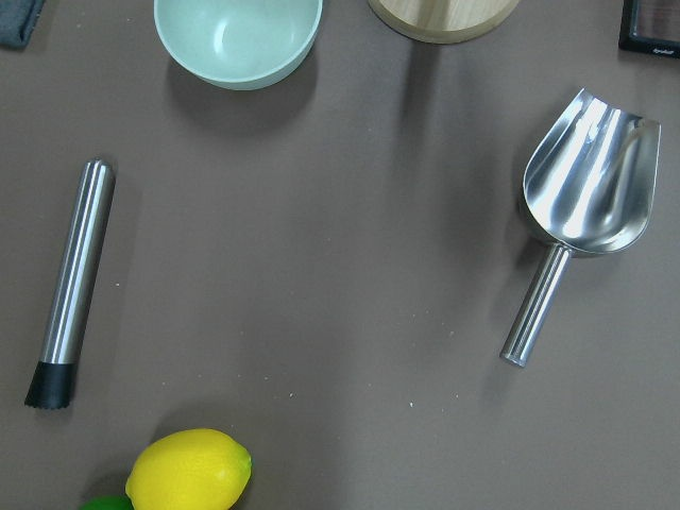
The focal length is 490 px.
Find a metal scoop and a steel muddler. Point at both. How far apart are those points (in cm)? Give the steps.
Metal scoop: pixel (578, 203), depth: about 38.4 cm
Steel muddler: pixel (71, 275), depth: about 40.3 cm
Gap across the image: about 41.2 cm
Depth gap = 40.3 - 38.4 = 1.9 cm
Total distance = sqrt(gap across the image^2 + depth gap^2) = sqrt(41.2^2 + 1.9^2) = 41.2 cm
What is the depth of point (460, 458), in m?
0.387
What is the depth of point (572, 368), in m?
0.391
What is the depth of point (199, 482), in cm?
34.3
